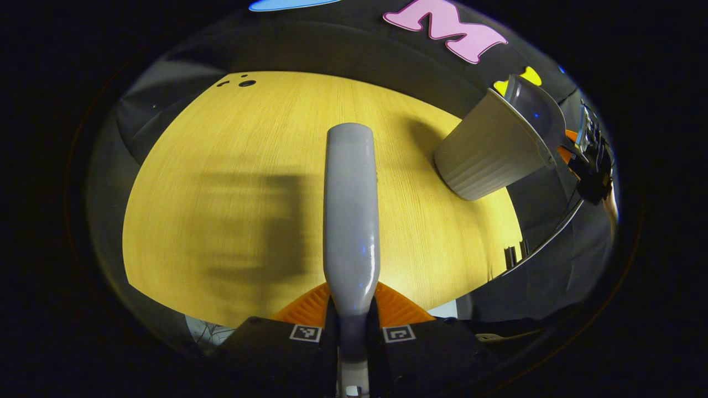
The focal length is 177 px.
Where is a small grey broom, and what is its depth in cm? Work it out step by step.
Location: (351, 210)
Endpoints: (323, 260), (379, 260)
Size in pixels = 379 − 323 = 56 px
Physical size ≈ 3.2 cm
Distance = focal length × physical size / size in pixels = 177 × 3.2 / 56 = 10.1 cm
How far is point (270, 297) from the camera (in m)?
0.165
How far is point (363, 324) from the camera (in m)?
0.083
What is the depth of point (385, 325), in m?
0.071
